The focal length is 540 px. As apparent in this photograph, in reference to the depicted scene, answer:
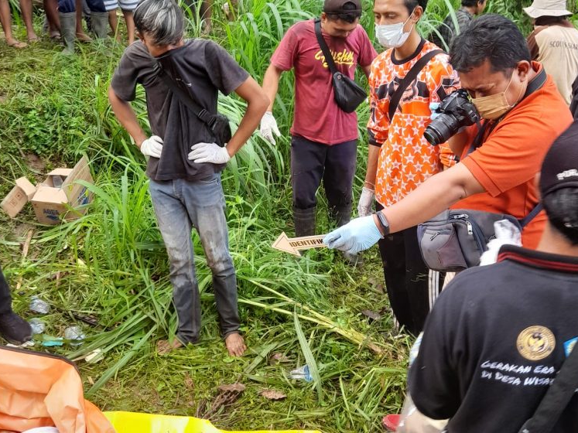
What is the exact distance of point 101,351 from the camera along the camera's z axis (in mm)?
2779

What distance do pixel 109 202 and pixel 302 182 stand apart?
48.2 inches

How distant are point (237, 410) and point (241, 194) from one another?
1.80 metres

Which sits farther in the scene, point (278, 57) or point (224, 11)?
point (224, 11)

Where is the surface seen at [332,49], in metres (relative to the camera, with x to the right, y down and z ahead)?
(0.27, -1.03, 3.34)

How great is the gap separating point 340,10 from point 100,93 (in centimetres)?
207

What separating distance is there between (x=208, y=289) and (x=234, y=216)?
775 mm

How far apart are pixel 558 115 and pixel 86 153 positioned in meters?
3.31

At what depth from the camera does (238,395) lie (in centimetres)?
259

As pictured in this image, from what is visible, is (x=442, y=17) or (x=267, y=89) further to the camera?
(x=442, y=17)

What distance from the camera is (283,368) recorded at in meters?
2.75

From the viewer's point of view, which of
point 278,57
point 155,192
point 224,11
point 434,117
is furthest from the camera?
point 224,11

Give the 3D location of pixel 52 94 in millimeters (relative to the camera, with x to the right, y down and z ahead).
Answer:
(-1896, -976, 4325)

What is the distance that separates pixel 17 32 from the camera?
5525mm

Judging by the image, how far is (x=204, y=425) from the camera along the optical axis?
224cm

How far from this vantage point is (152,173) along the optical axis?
2.55m

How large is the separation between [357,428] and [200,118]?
5.13 feet

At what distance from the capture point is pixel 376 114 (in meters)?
2.69

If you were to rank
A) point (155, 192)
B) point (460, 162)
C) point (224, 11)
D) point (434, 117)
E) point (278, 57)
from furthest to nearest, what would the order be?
point (224, 11), point (278, 57), point (155, 192), point (434, 117), point (460, 162)

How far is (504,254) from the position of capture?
3.42 ft

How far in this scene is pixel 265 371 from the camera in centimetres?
273

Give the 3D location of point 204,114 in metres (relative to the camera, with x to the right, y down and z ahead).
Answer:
(-0.38, -0.47, 2.47)

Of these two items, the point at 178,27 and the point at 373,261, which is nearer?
the point at 178,27
